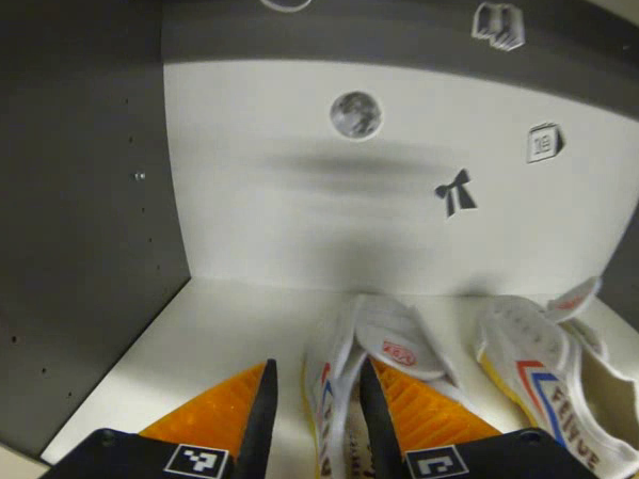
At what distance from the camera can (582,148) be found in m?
0.208

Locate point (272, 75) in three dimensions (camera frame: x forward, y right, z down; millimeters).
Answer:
(201, -32, -123)

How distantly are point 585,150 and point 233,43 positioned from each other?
287 millimetres

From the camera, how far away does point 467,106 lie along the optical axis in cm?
20.2

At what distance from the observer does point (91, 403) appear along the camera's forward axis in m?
0.146

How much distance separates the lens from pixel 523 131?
0.681 feet

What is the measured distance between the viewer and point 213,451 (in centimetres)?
6.7

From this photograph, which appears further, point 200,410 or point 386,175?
point 386,175

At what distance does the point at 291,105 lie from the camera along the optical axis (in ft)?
0.700

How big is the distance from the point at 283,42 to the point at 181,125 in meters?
0.101

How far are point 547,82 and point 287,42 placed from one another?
189mm

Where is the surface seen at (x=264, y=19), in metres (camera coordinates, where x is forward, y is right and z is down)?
(0.176, -0.038, -0.161)

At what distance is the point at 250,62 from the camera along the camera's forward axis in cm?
19.6

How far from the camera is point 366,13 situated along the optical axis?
6.71 inches

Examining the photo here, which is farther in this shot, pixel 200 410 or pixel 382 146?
pixel 382 146

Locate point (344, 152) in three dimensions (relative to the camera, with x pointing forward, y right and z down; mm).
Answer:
(232, 17, -70)

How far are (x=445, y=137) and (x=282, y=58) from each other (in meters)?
0.128

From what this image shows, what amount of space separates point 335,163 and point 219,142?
88 mm

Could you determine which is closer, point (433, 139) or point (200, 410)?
point (200, 410)

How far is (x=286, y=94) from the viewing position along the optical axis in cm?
20.9

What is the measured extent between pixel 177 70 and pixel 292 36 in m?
0.087
